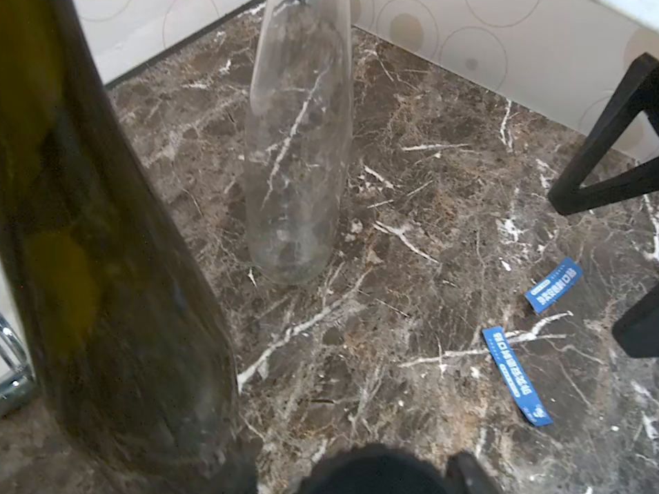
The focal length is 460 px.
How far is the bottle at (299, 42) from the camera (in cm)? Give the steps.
Physical size ≈ 5.1 cm
Edge pixels: (260, 42), (350, 43)
Apparent size = sqrt((350 - 260)^2 + (43 - 42)^2) = 90 px
Depth = focal length * physical size / apparent size = 460 * 5.1 / 90 = 26.1 cm
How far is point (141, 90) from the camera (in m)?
0.514
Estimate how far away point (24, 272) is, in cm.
11.9
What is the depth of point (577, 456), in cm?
34.3
